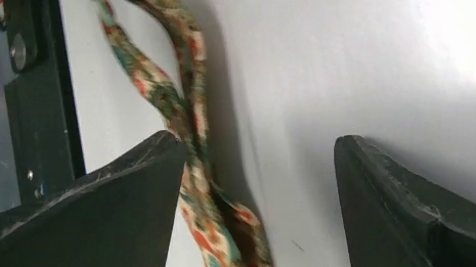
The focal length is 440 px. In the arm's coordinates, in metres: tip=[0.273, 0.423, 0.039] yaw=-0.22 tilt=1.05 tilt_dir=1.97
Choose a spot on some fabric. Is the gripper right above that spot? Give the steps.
Fabric: at (223, 222)
Where the gripper would land: (300, 130)
Error right in the picture ≈ -0.028 m
Error up in the picture ≈ -0.040 m
Picture right, in the arm's axes = (cos(yaw), sin(yaw)) = (cos(-0.22), sin(-0.22)) = (0.976, -0.218)
Picture up, in the arm's axes = (-sin(yaw), cos(yaw)) = (0.218, 0.976)
Move = error right × picture right + error up × picture up = -0.028 × (0.976, -0.218) + (-0.040) × (0.218, 0.976) = (-0.036, -0.033) m
New position = tip + move = (0.273, 0.423) + (-0.036, -0.033) = (0.237, 0.390) m
Distance to move = √((-0.036)² + (-0.033)²) = 0.049 m
Lined up (within 0.02 m)? 0.049 ≥ 0.02, so no
